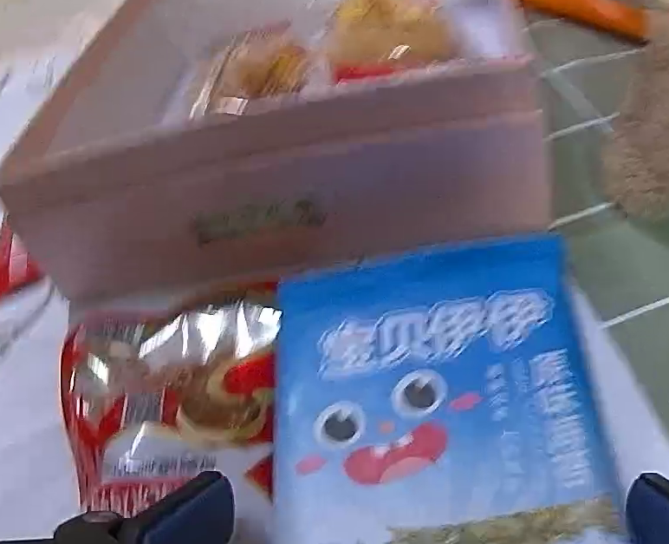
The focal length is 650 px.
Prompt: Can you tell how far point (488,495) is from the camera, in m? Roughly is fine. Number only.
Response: 0.12

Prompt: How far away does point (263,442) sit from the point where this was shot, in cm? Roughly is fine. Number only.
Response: 17

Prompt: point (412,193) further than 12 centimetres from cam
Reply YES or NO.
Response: YES

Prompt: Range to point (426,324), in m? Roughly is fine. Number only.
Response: 0.15

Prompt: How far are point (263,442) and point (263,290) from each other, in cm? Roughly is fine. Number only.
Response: 6

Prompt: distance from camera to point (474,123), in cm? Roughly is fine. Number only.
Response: 19

